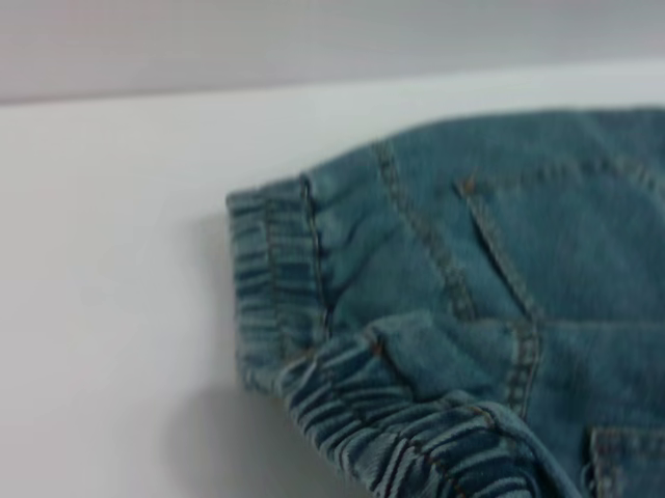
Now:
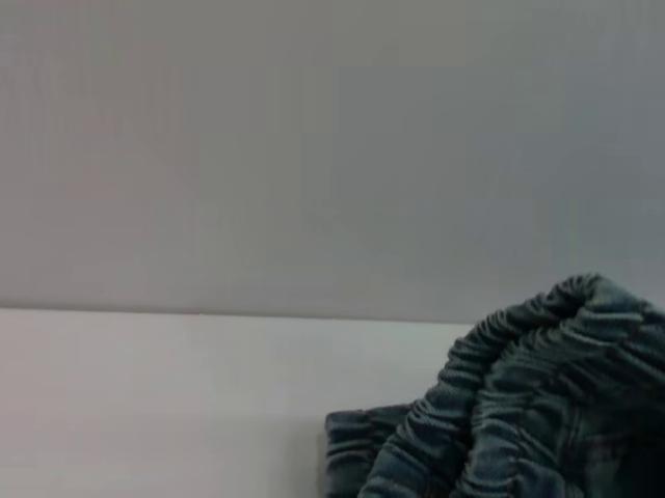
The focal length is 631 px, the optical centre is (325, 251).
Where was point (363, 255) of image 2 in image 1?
[236, 23]
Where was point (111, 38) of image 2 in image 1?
out of view
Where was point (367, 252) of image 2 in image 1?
[239, 20]
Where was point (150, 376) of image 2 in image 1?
[62, 153]
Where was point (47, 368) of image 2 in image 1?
out of view
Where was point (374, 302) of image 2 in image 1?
[256, 67]
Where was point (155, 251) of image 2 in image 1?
[40, 40]
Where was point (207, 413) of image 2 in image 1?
[118, 178]
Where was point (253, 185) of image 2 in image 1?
out of view
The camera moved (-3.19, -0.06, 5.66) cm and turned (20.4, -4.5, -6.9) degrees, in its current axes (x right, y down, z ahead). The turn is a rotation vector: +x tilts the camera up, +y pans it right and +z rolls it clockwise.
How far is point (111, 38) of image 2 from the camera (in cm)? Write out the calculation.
Match in image 1: out of view, so can't triangulate
Estimated depth ~ 25.6 cm
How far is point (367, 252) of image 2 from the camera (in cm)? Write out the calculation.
Match in image 1: (239, 20)
Lens distortion: small
With the camera's turn undone = (239, 20) rotated by (-20.4, 4.5, 6.9) degrees = (307, 249)
Disparity in x = 307 - 367 = -60 px
Pixels from centre = 307 - 325 = -18 px
Depth = (focal length * move right - pixels from centre * move ahead) / disparity = (631 * (-3.19) - (-18) * 5.66) / (-60) = (-2012.89 - (-101.88)) / (-60) = -1911.01 / (-60) = 31.9 cm
